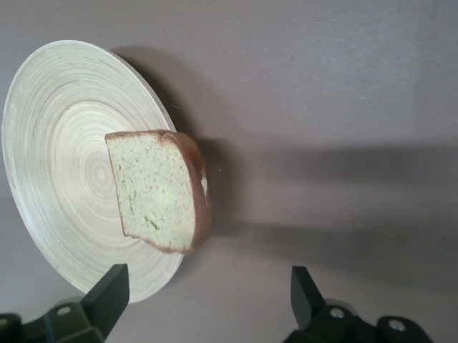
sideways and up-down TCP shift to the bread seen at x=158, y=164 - 5 cm to the left and 6 cm up
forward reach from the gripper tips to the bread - 7 cm
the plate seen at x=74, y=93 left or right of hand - Left
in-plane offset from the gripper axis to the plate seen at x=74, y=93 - 17 cm to the left and 13 cm up
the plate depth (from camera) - 31 cm
